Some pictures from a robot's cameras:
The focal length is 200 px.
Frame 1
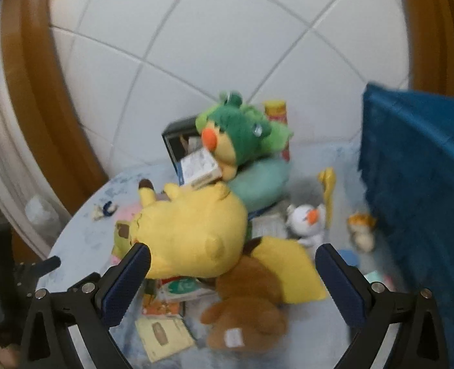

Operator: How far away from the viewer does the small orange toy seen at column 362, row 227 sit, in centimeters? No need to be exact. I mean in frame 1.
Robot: around 33 cm
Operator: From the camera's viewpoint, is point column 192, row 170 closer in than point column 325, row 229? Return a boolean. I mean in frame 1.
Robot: true
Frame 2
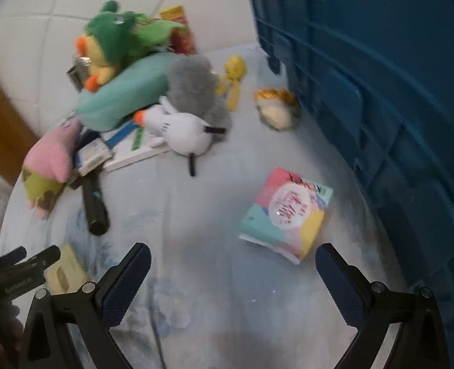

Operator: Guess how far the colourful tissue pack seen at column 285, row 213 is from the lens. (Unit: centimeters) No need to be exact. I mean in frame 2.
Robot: around 19 cm
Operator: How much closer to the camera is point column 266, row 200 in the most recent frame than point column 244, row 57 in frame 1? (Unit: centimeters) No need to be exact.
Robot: 36 cm
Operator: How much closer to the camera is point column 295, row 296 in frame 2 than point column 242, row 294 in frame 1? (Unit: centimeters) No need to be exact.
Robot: 6 cm
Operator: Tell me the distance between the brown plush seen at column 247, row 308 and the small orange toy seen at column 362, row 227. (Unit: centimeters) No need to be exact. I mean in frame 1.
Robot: around 29 cm
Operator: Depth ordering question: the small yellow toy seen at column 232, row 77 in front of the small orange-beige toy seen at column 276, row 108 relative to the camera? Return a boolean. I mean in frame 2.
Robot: false
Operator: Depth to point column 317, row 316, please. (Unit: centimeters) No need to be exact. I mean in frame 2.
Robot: around 16 cm
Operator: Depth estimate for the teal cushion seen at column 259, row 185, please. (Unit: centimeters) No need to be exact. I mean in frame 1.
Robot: around 40 cm
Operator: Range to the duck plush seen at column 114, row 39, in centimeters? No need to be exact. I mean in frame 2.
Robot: around 21 cm
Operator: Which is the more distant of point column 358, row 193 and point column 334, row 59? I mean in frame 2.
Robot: point column 358, row 193
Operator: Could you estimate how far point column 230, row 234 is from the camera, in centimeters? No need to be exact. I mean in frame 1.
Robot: around 25 cm
